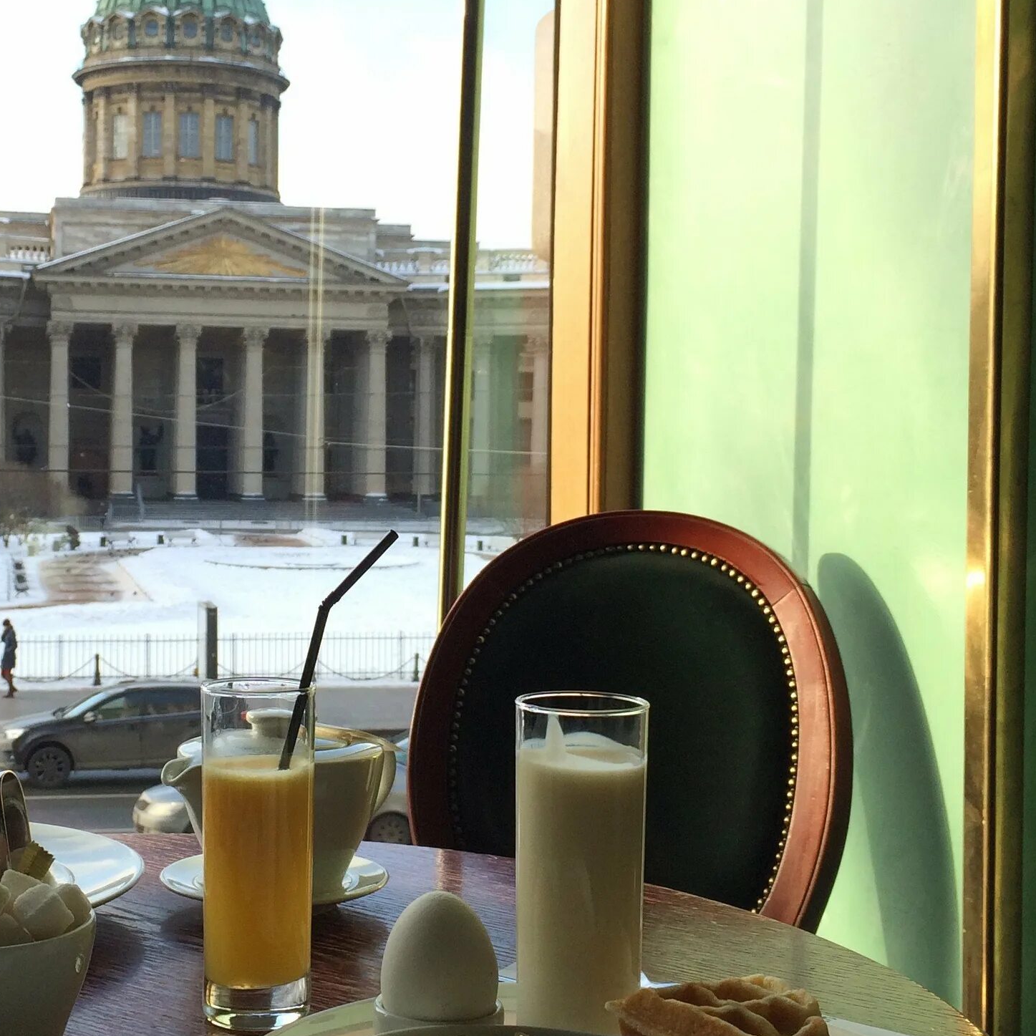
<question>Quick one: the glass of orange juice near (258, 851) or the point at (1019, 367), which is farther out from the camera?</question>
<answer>the point at (1019, 367)</answer>
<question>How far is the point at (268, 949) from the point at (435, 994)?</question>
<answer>108 millimeters</answer>
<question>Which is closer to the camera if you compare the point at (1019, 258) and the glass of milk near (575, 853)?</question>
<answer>the glass of milk near (575, 853)</answer>
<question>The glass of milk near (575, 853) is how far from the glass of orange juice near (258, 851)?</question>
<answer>138 millimeters</answer>
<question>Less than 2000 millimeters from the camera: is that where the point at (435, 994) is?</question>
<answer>yes</answer>
